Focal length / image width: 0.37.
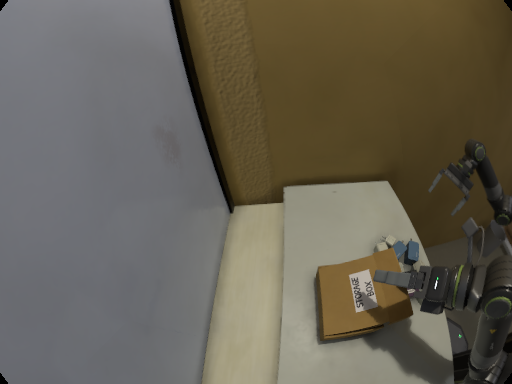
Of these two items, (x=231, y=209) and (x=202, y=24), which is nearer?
(x=202, y=24)

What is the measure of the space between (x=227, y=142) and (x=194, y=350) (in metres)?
0.575

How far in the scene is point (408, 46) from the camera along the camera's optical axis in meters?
0.338

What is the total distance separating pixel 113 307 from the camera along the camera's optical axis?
15.3cm

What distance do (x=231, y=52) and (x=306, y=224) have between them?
555mm

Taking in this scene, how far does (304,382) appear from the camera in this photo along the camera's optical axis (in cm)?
23.9

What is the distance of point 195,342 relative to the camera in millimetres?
311

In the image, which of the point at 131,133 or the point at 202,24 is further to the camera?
the point at 202,24

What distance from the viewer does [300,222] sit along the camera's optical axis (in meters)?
0.584

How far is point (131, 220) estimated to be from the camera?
22.0cm

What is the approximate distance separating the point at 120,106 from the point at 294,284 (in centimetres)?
51.2

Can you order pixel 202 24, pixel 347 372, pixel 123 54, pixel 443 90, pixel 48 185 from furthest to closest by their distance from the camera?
1. pixel 443 90
2. pixel 202 24
3. pixel 347 372
4. pixel 123 54
5. pixel 48 185

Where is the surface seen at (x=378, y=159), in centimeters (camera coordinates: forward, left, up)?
(64.0, -49.1, 13.0)

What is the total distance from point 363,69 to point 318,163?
385 millimetres

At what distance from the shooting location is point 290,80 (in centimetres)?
49.4

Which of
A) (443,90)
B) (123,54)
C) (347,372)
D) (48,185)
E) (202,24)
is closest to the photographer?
(48,185)

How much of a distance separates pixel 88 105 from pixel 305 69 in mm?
545

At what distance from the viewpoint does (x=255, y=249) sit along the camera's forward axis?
22.26 inches

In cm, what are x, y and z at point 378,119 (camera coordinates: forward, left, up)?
(53.7, -43.4, 25.7)

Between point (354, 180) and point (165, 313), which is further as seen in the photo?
point (354, 180)

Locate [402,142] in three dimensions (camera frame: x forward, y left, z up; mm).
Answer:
(572, -579, 196)

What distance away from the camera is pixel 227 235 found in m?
0.625

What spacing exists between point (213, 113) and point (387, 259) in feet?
1.921
